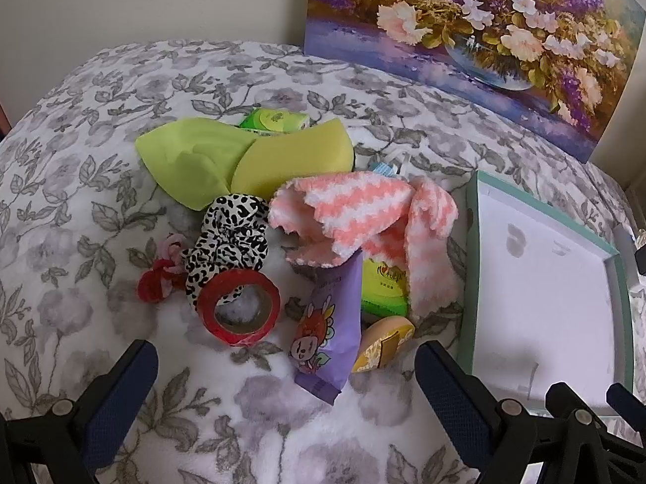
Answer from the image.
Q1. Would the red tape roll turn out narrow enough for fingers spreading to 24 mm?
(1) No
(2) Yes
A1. 1

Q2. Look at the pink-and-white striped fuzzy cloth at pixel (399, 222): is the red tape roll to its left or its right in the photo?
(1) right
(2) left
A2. 2

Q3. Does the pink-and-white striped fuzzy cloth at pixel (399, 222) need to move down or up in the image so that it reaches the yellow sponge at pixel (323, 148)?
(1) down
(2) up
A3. 2

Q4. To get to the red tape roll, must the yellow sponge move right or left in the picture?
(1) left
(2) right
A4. 1

